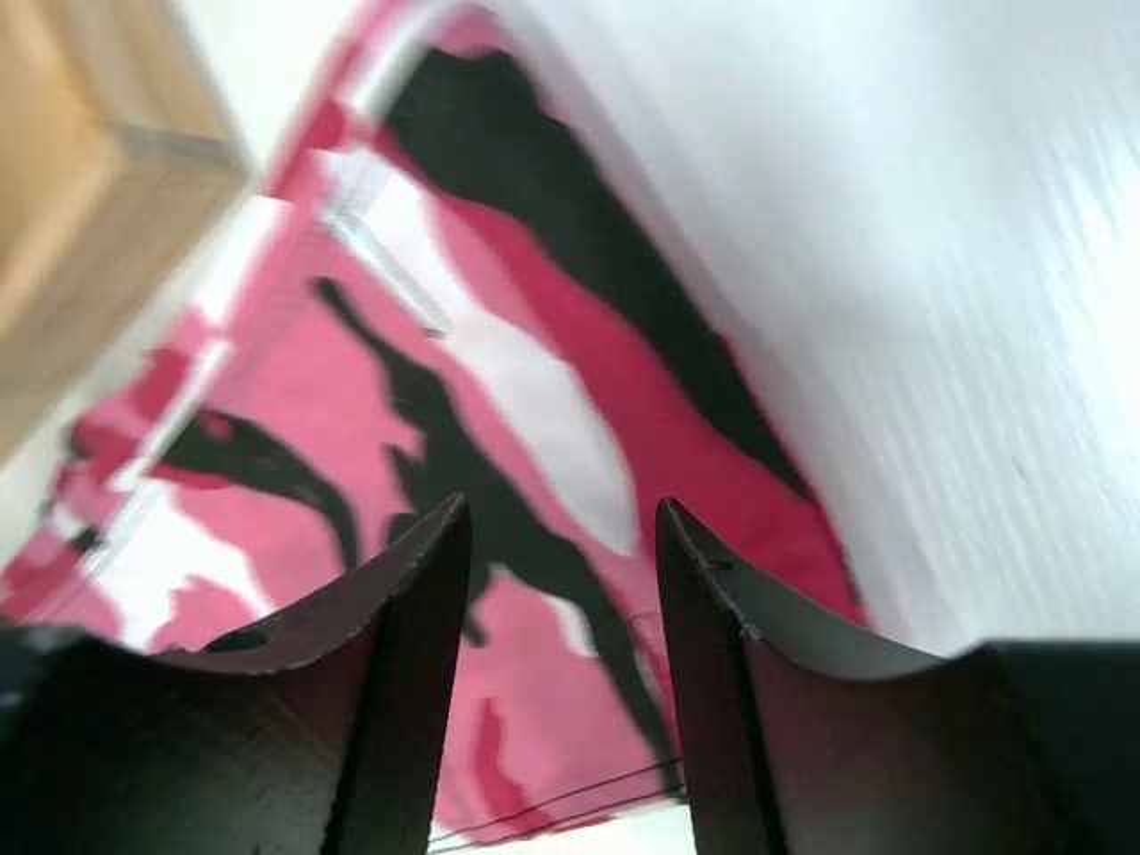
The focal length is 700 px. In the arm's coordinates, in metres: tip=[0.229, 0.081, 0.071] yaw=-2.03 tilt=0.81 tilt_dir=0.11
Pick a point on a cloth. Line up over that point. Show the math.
Cloth: pixel (440, 316)
Spot straight below the gripper: (651, 459)
Error right in the image ≈ -0.063 m
Error up in the image ≈ 0.038 m
Image right, in the arm's axes = (cos(yaw), sin(yaw)) = (cos(-2.03), sin(-2.03)) = (-0.443, -0.896)
Image up, in the arm's axes = (-sin(yaw), cos(yaw)) = (0.896, -0.443)
Move = error right × image right + error up × image up = -0.063 × (-0.443, -0.896) + 0.038 × (0.896, -0.443) = (0.062, 0.040) m
Goal = tip + move = (0.229, 0.081) + (0.062, 0.040) = (0.291, 0.121) m
Distance to move = √(0.062² + 0.040²) = 0.074 m
Lined up before the move (within 0.02 m)? 0.074 ≥ 0.02, so no
